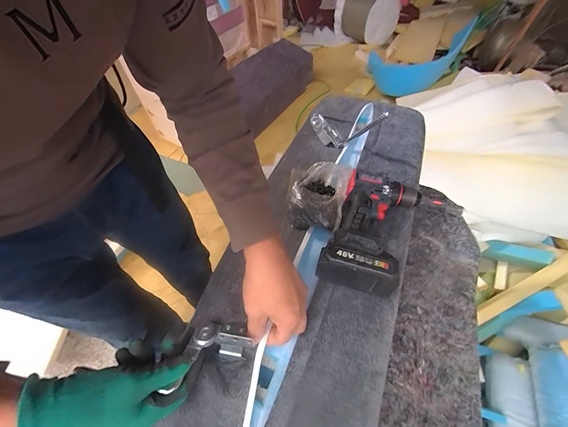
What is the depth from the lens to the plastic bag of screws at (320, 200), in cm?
52.3
